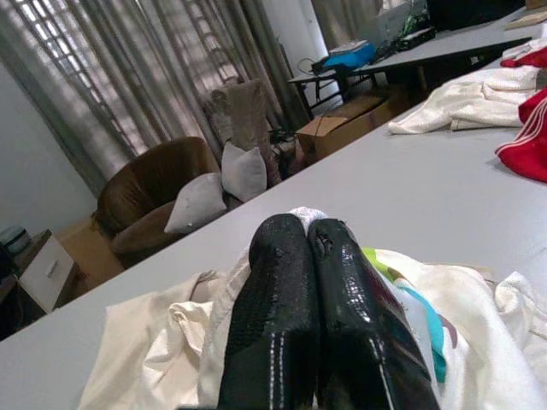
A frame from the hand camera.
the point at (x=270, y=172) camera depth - 146.4 centimetres
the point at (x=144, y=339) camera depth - 37.4 centimetres
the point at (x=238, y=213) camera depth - 71.9 centimetres
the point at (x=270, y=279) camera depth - 6.6 centimetres
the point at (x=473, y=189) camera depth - 45.7 centimetres
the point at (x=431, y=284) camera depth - 29.2 centimetres
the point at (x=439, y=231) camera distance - 41.1 centimetres
